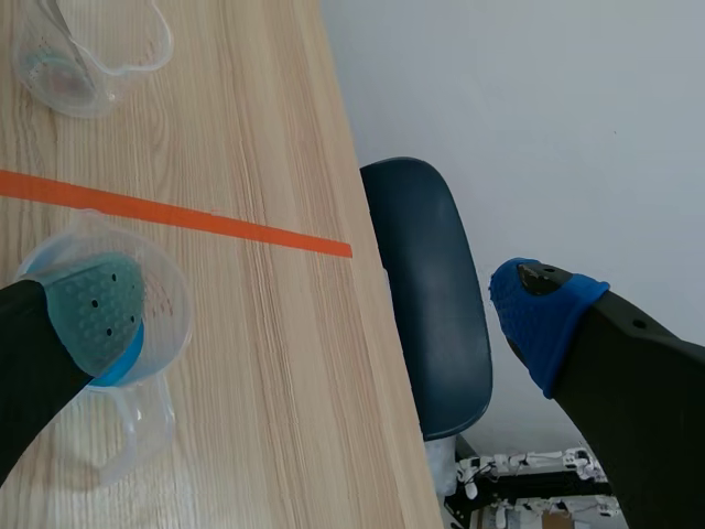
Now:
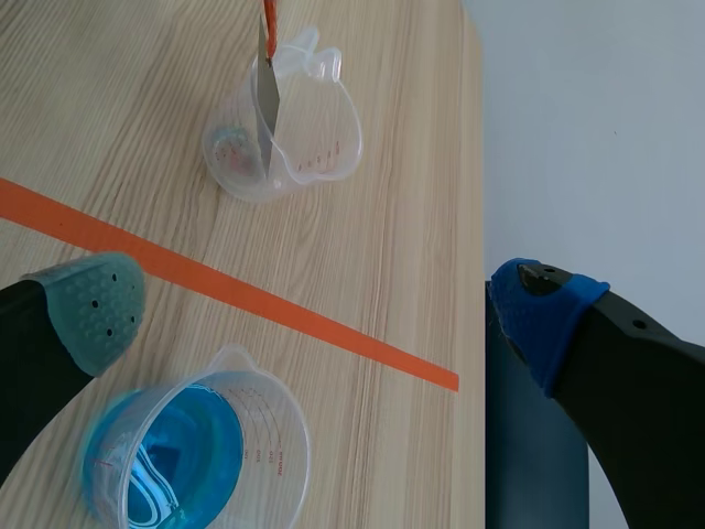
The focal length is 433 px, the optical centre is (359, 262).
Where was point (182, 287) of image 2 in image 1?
[41, 203]
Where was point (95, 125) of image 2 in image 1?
out of view
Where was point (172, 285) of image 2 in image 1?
[31, 203]
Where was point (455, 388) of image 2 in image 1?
[349, 255]
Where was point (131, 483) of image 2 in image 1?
hidden
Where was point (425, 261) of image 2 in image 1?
[291, 152]
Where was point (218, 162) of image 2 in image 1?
[40, 86]
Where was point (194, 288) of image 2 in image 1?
[55, 202]
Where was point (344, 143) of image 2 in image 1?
[155, 41]
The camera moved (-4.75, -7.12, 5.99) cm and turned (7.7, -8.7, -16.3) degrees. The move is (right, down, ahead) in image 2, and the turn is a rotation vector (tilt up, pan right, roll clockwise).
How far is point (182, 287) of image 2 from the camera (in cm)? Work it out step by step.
Match in image 1: (41, 203)
Lens distortion: small
With the camera's turn undone = (41, 203) rotated by (-7.7, 8.7, 16.3) degrees = (155, 195)
Parallax in y = 195 - 287 = -92 px
Pixels from centre = 195 - 262 = -67 px
Depth = (focal length * move down - pixels from centre * move ahead) / parallax = (433 * (-7.12) - (-67) * 5.99) / (-92) = (-3082.96 - (-401.33)) / (-92) = -2681.63 / (-92) = 29.1 cm
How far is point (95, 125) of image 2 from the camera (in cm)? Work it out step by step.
Match in image 1: out of view, so can't triangulate
Estimated depth ≈ 26.2 cm
